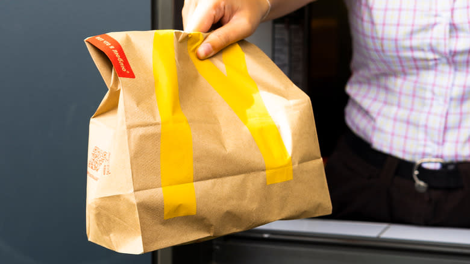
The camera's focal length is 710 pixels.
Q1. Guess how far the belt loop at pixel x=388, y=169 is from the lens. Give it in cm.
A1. 111.8 cm

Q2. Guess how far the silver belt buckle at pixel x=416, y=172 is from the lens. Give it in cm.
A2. 109.4 cm

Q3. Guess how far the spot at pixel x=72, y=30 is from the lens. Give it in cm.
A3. 97.3 cm

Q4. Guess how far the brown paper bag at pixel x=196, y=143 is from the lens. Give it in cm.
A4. 74.5 cm

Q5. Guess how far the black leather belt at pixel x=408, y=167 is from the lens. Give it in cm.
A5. 110.7 cm

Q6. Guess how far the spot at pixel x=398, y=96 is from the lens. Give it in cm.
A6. 110.9 cm

